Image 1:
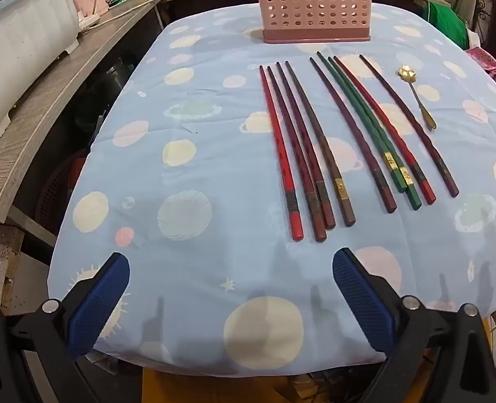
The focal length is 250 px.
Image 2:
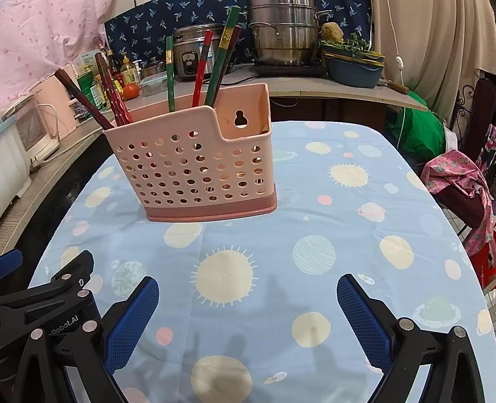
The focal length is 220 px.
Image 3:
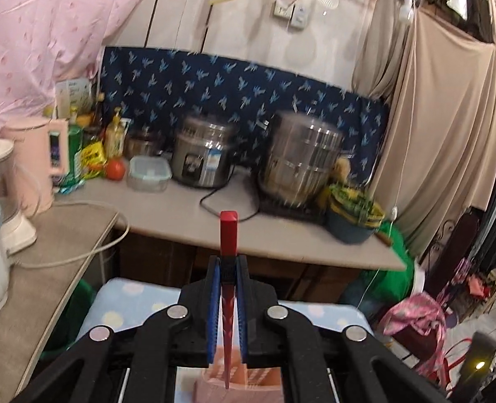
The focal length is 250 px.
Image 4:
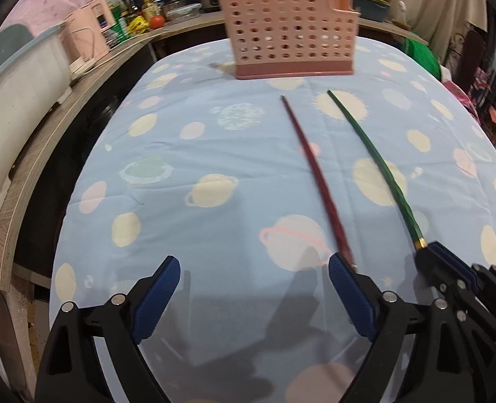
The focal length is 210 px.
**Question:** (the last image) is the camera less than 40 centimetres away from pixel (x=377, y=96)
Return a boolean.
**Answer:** True

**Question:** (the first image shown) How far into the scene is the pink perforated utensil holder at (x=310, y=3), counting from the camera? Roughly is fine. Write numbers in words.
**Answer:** Twenty-seven centimetres

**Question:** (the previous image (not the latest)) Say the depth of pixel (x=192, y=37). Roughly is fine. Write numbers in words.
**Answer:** One hundred two centimetres

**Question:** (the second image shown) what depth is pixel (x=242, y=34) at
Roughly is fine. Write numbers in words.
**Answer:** Ninety-three centimetres

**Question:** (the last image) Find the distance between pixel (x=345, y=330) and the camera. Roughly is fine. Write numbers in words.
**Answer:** Ten centimetres

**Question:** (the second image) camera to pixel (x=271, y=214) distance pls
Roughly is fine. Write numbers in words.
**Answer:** Twenty-eight centimetres

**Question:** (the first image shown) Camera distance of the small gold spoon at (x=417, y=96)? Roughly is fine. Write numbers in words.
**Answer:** Twenty-four centimetres

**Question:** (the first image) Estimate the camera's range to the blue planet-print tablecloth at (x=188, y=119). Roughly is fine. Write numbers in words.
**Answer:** Twenty-six centimetres

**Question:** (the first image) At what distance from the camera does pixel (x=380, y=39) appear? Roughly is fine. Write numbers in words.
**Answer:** Thirty-two centimetres

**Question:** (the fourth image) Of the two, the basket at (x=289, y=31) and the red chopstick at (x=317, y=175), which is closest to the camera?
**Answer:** The red chopstick

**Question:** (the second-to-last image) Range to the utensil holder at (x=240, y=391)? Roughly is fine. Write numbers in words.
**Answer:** Twenty-seven centimetres

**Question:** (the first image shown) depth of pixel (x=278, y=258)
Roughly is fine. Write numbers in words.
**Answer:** Seventeen centimetres

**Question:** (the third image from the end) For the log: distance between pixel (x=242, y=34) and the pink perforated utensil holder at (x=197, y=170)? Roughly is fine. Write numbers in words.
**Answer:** One hundred ten centimetres

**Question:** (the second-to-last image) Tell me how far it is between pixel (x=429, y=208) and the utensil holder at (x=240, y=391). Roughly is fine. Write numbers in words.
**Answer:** One hundred forty-two centimetres

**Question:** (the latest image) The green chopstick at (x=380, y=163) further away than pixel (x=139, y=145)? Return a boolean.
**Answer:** False

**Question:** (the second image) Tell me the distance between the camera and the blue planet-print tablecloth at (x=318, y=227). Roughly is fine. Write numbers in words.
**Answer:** Twenty-five centimetres

